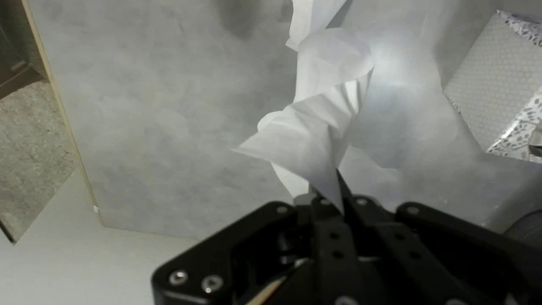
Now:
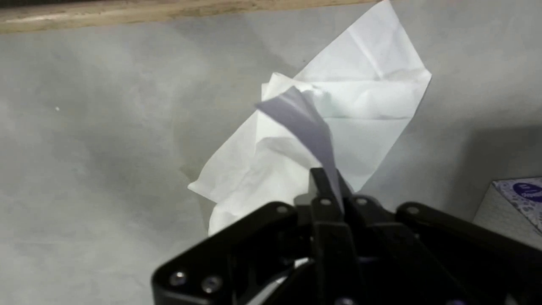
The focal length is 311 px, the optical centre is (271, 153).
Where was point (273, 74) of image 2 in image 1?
out of view
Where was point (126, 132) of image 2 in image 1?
out of view
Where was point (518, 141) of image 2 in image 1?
out of view
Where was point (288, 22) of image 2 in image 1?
out of view
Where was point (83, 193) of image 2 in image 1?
out of view
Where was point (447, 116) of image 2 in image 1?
out of view
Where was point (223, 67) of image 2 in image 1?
out of view
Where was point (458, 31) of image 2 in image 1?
out of view
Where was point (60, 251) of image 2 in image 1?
out of view
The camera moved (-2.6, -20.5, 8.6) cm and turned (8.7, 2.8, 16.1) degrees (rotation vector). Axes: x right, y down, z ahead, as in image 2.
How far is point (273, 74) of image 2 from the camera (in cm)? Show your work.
Same point in image 1: out of view, so can't triangulate
Depth ≈ 23.4 cm
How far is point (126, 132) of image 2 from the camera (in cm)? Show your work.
Same point in image 1: out of view, so can't triangulate
Depth ≈ 24.7 cm
